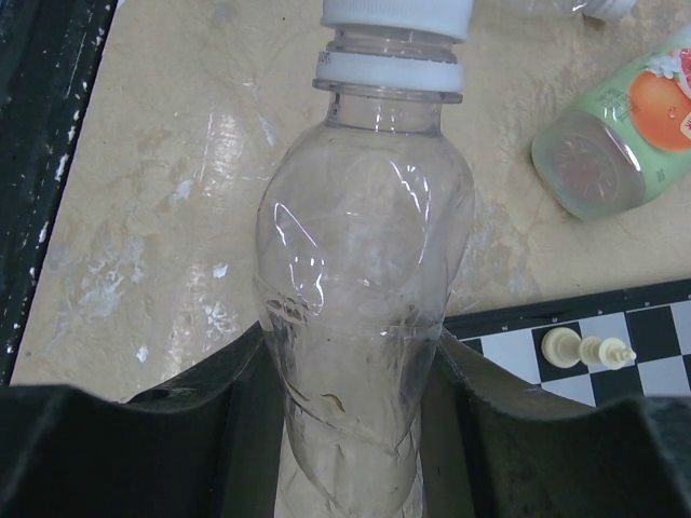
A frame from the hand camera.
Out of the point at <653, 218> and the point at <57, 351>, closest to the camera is the point at <57, 351>.
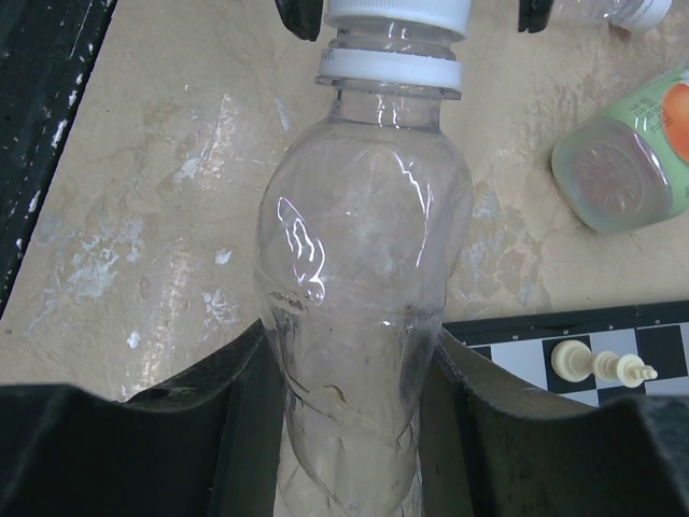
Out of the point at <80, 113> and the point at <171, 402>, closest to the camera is the point at <171, 402>.
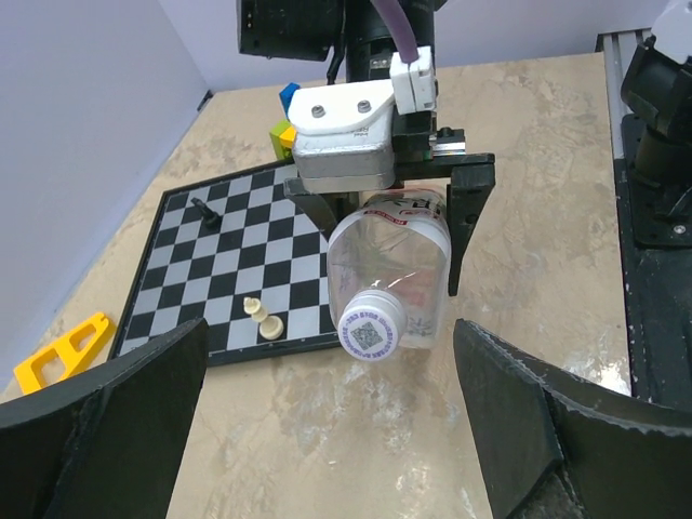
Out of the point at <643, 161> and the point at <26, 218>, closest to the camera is the point at <643, 161>.
